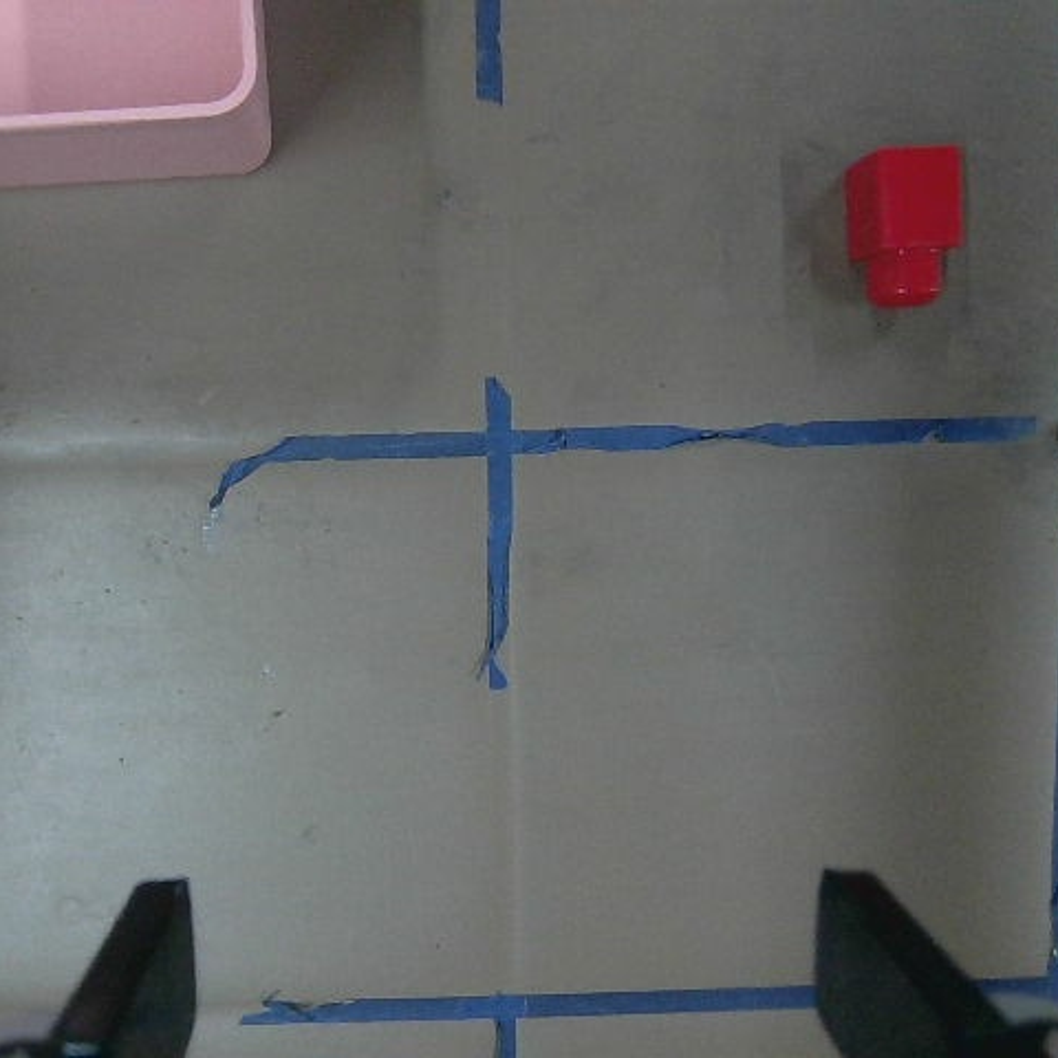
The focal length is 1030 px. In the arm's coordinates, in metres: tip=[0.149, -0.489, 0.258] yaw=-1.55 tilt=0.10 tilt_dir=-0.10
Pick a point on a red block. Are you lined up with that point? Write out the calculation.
Red block: at (900, 188)
Going straight down, the gripper lands at: (448, 658)
Gap right in the picture ≈ 0.171 m
Gap up in the picture ≈ 0.175 m
Picture right, in the arm's axes = (cos(yaw), sin(yaw)) = (cos(-1.55), sin(-1.55)) = (0.021, -1.000)
Picture up, in the arm's axes = (-sin(yaw), cos(yaw)) = (1.000, 0.021)
Move = gap right × picture right + gap up × picture up = 0.171 × (0.021, -1.000) + 0.175 × (1.000, 0.021) = (0.179, -0.167) m
Goal = tip + move = (0.149, -0.489) + (0.179, -0.167) = (0.328, -0.656) m
Length of the move = √(0.179² + (-0.167)²) = 0.245 m
Lined up (within 0.02 m)? 0.245 ≥ 0.02, so no
